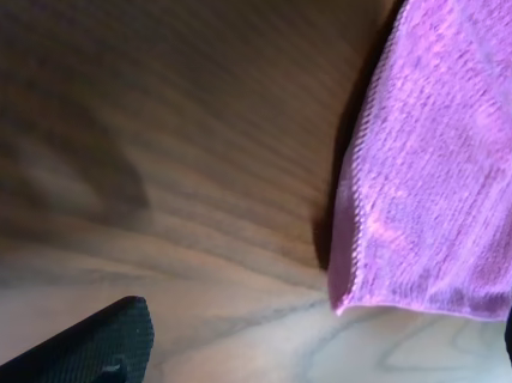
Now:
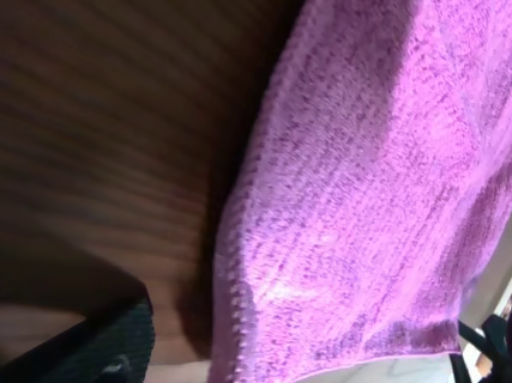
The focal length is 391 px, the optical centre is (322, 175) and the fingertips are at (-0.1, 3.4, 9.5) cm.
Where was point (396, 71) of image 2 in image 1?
[446, 73]
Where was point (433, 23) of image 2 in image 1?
[471, 38]
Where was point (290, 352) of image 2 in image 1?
[376, 277]
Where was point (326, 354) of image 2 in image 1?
[400, 293]
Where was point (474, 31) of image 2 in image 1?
[506, 42]
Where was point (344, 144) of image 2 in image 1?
[412, 123]
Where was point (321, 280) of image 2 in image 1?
[397, 224]
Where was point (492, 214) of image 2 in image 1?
out of view
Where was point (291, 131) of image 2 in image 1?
[380, 111]
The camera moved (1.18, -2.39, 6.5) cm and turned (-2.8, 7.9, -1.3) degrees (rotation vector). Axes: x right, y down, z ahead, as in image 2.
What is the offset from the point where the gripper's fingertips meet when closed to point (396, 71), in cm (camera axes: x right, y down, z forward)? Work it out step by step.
Match in image 1: (446, 73)
Lens distortion: small
Corrected for the turn = (446, 73) rotated by (2.8, -7.9, 1.3) degrees = (392, 58)
Disparity in y = 58 − 71 = -13 px
Pixels from centre = 58 − 175 = -117 px
Depth = (focal length × move down − pixels from centre × move ahead) / disparity = (391 × (-2.39) − (-117) × 6.5) / (-13) = (-934.49 − (-760.5)) / (-13) = -173.99 / (-13) = 13.4 cm
Right of the camera = (x − centre x) × depth / focal length = (396 − 322) × 13.4 / 391 = 2.5 cm
Down from the camera = (y − centre y) × depth / focal length = (71 − 175) × 13.4 / 391 = -3.6 cm
Offset = (right, down, depth) − fingertips = (2.5, -3.6, 13.4) − (-0.1, 3.4, 9.5) = (2.6, -7.0, 3.9) cm
Would closing now pinch that exact spot? no
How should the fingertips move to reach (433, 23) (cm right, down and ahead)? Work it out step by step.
Match in image 1: (471, 38)
Lens distortion: small, but the point shifts too little to triangulate reliably
Estimated depth ≈ 13.8 cm
Right of the camera = (x − centre x) × depth / focal length = (433 − 322) × 13.8 / 391 = 3.9 cm
Down from the camera = (y − centre y) × depth / focal length = (23 − 175) × 13.8 / 391 = -5.4 cm
Offset = (right, down, depth) − fingertips = (3.9, -5.4, 13.8) − (-0.1, 3.4, 9.5) = (4.0, -8.8, 4.3) cm
Would closing now pinch that exact spot? no
